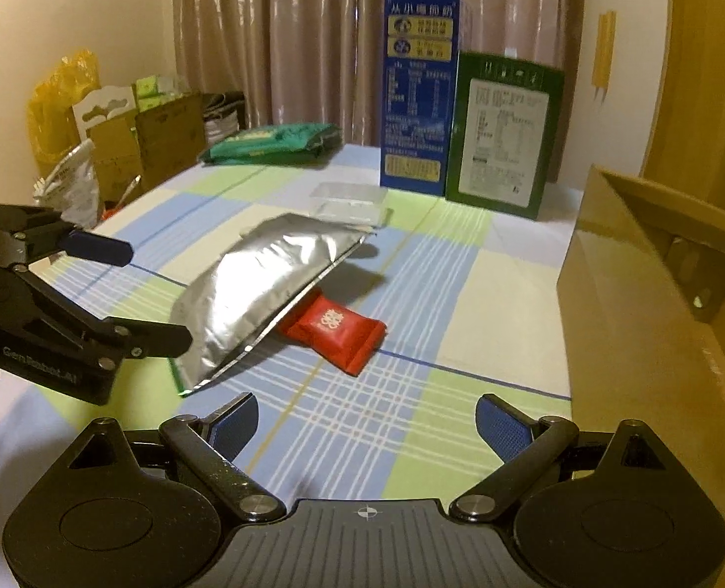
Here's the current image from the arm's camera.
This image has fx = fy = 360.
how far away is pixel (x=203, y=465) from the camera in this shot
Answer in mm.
Around 66 mm
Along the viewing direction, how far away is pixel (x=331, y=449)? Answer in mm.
Around 206 mm
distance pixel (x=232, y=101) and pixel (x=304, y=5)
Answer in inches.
Around 20.3 in
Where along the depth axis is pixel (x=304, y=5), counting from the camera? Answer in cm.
Around 115.9 cm
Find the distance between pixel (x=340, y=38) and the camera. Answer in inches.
Around 47.5 in
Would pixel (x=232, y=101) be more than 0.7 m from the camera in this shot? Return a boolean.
True
